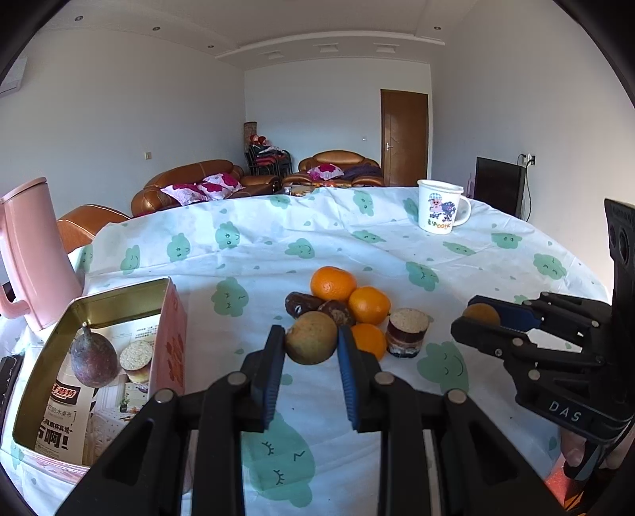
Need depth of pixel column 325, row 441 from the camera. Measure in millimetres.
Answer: The camera is 125 millimetres from pixel column 325, row 441.
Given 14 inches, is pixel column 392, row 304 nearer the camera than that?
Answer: yes
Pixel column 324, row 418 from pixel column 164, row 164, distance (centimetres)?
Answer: Around 327.3 centimetres, point to point.
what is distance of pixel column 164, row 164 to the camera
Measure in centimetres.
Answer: It's roughly 242.3 centimetres from the lens.
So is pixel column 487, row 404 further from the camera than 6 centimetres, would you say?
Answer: yes
